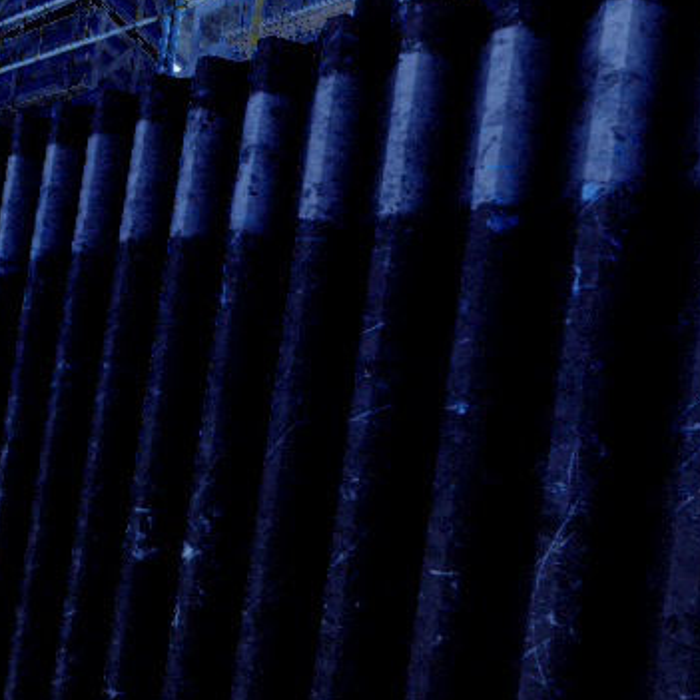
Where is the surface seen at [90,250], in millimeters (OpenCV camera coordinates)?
(-1958, -732, 4739)

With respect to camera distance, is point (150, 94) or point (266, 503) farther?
point (150, 94)

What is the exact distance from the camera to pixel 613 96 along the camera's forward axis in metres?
3.27

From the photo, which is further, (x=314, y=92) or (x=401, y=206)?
(x=314, y=92)

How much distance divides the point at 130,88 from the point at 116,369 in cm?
419

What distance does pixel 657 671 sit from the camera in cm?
257

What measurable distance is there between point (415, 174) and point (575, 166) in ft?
2.59

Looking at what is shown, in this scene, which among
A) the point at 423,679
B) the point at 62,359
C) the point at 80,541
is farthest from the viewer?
the point at 62,359

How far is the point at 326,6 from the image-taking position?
3463cm

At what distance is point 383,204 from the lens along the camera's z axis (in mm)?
3660

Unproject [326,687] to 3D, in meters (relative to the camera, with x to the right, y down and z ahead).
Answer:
(-0.12, 1.75, 3.09)

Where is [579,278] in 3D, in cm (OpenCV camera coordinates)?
(100, -29, 312)

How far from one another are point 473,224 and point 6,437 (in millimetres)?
3720

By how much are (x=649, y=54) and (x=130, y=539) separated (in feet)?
12.3

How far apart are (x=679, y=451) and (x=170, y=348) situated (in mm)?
2887

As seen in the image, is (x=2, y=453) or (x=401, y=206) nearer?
(x=401, y=206)

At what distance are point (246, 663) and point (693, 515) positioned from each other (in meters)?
2.30

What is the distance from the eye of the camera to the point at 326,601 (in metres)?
3.21

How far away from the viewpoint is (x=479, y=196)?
11.3 ft

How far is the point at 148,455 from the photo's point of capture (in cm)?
397

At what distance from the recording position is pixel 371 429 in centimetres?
338

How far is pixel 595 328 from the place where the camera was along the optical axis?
10.0ft

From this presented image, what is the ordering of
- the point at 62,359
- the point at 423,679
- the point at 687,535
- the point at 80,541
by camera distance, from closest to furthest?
1. the point at 687,535
2. the point at 423,679
3. the point at 80,541
4. the point at 62,359
